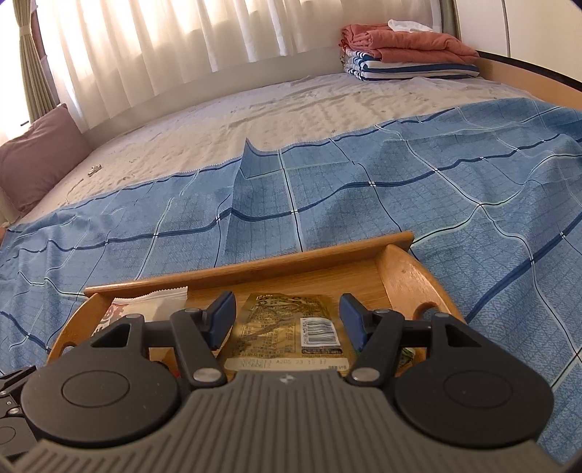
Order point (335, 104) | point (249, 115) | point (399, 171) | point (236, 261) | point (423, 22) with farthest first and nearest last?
point (423, 22) → point (249, 115) → point (335, 104) → point (399, 171) → point (236, 261)

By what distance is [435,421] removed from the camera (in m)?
0.037

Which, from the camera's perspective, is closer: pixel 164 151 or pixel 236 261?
pixel 236 261

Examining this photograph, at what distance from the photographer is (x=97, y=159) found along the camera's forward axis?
0.997 m

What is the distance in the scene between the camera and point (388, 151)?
0.383 meters

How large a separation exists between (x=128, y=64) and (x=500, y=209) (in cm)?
159.7

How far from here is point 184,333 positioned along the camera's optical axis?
7.6 centimetres

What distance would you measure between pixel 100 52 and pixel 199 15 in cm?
59.2

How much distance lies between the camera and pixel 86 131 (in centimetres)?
122.6

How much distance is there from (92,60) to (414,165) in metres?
1.626

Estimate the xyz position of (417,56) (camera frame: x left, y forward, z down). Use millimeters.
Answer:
(-496, 788, -670)

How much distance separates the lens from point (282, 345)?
10.6 centimetres

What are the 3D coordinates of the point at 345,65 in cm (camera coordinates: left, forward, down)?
(-29.0, 115.0, -83.0)

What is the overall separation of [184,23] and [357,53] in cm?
84.2

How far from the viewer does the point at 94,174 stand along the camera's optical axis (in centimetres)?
80.1

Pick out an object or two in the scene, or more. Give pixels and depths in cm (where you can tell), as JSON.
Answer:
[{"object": "gold packet", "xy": [287, 331]}, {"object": "tray", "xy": [255, 269], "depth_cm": 24.7}]

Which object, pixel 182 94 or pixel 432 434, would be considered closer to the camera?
pixel 432 434

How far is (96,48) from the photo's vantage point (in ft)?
3.075
